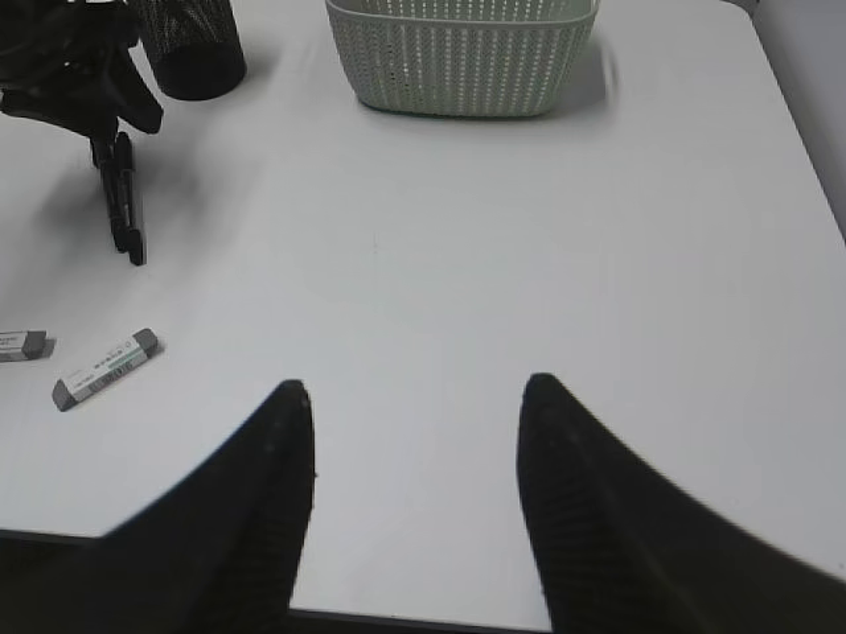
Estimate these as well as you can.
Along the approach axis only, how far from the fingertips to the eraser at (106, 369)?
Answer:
About 22.4cm along the axis.
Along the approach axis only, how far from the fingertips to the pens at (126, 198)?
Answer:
About 34.8cm along the axis.
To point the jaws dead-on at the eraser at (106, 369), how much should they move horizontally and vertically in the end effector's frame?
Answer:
Shift 17.3cm left and 11.9cm down.
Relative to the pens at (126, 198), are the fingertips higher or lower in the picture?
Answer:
In the picture, the fingertips appear lower than the pens at (126, 198).
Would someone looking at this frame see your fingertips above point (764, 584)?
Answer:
Yes.
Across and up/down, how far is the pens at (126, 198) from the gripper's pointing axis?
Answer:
Move 19.8cm left and 5.5cm down.
